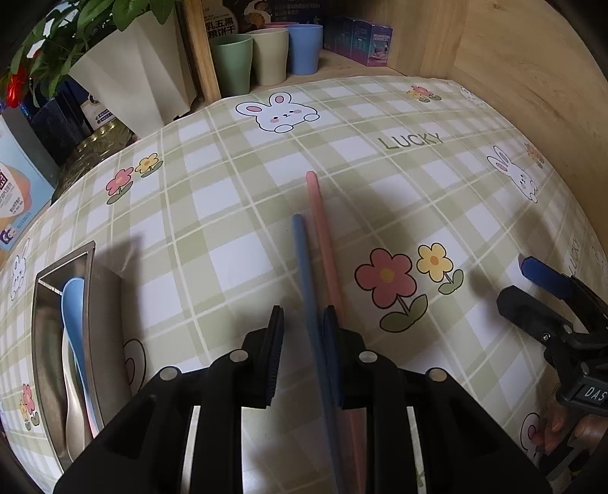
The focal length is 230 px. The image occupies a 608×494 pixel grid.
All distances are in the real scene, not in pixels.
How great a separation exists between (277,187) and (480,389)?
0.696 ft

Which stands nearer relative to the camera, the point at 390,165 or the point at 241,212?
the point at 241,212

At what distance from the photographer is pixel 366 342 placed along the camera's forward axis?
0.405ft

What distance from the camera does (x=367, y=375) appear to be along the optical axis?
0.229ft

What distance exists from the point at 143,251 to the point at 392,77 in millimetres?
453

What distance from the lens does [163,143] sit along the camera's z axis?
217 millimetres

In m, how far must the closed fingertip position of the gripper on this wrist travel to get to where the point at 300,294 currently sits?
0.012

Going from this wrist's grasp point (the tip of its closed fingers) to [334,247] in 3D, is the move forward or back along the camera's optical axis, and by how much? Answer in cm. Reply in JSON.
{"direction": "forward", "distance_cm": 2.2}

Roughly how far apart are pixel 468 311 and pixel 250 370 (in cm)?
14.3

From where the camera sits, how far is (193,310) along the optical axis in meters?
0.132

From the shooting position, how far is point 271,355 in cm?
8.2

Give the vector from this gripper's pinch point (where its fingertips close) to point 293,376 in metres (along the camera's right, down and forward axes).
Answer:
(-0.005, 0.033, -0.015)

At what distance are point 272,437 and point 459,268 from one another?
16.5 cm

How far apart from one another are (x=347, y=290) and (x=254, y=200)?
0.094m

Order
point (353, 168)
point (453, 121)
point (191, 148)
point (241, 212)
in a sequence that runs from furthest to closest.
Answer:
point (453, 121)
point (191, 148)
point (353, 168)
point (241, 212)

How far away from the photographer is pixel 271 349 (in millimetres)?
86

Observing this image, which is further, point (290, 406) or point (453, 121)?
point (453, 121)

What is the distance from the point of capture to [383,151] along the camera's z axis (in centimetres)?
20.0

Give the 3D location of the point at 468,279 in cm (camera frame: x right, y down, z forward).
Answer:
(12.1, 1.9, 13.9)

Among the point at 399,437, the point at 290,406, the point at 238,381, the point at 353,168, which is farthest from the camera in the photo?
the point at 353,168

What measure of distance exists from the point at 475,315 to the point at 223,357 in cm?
15.8

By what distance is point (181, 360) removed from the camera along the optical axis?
117mm

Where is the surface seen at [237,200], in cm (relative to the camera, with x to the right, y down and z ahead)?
(-5.0, -4.0, 17.2)

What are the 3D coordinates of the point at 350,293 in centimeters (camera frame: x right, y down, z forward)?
(2.9, 2.5, 13.7)

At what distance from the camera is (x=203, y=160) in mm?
197

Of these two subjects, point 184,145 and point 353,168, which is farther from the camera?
point 184,145

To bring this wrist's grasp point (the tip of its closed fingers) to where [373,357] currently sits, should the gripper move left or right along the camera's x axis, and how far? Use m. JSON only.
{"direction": "right", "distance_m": 0.026}
